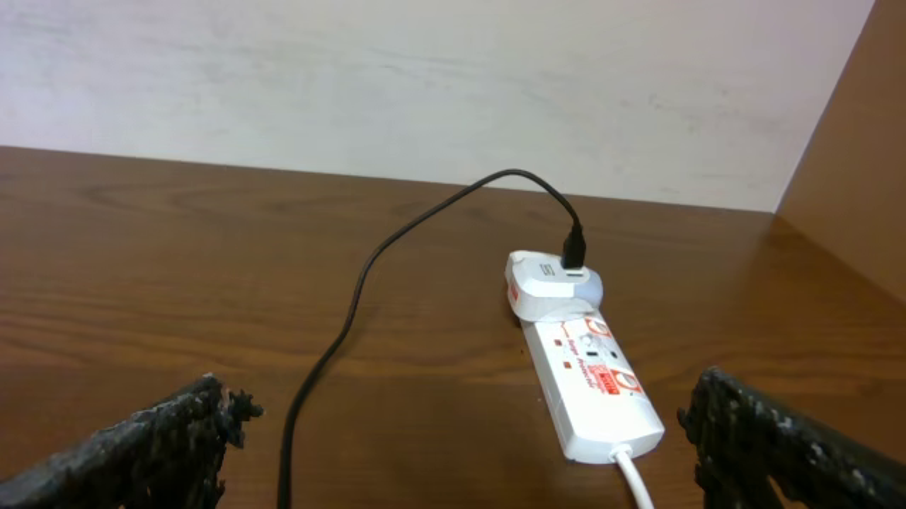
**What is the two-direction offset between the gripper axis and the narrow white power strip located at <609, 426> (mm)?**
96mm right, then 139mm down

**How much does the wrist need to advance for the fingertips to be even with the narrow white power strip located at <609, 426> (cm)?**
~13.7cm

